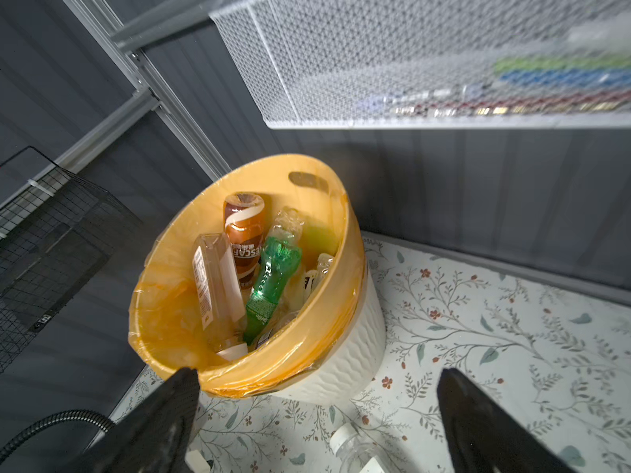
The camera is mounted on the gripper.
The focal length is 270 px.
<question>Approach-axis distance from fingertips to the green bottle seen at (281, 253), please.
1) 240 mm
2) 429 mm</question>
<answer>1)</answer>
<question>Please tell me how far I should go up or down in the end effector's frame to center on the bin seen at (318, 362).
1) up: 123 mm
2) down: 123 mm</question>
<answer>2)</answer>
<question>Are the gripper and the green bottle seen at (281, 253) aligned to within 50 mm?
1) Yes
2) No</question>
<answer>2)</answer>
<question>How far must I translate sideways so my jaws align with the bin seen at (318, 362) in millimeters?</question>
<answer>left: 4 mm</answer>
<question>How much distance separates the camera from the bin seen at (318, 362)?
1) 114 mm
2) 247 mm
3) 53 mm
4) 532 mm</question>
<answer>2)</answer>
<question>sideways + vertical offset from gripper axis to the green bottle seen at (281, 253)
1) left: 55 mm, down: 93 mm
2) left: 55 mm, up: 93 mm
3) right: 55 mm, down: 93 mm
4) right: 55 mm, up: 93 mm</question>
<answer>1)</answer>
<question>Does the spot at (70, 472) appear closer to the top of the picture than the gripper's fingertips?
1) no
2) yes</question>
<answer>1)</answer>
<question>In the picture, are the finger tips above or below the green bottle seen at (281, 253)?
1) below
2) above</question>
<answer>1)</answer>
